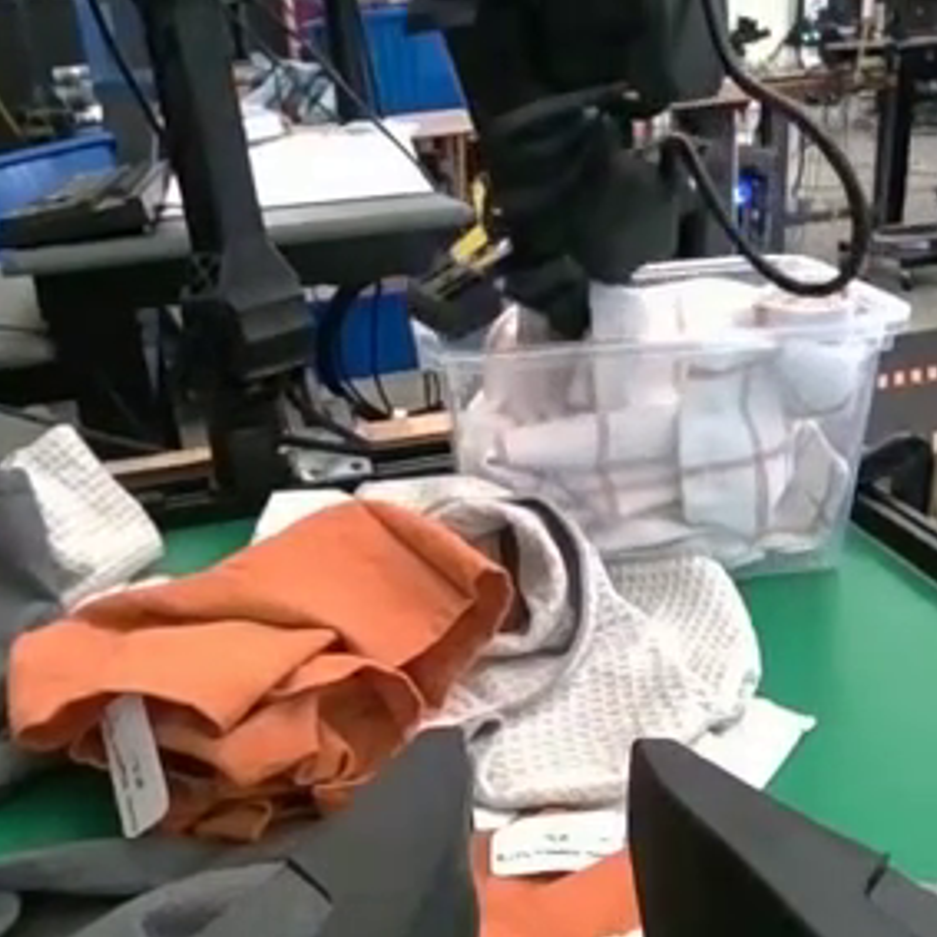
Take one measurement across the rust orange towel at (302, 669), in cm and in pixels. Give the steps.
True size ≈ 18.8 cm
Endpoints: (76, 758), (511, 588)
Apparent size = √((511 - 76)² + (758 - 588)²) = 467 px
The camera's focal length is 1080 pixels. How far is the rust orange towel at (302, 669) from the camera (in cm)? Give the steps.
Depth = focal length · true size / apparent size = 1080 · 18.8 / 467 = 43.5 cm
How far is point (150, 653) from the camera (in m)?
0.422
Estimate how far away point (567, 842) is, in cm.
40.1
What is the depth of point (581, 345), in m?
0.529
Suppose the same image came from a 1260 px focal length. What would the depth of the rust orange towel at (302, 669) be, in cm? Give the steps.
Depth = focal length · true size / apparent size = 1260 · 18.8 / 467 = 50.7 cm
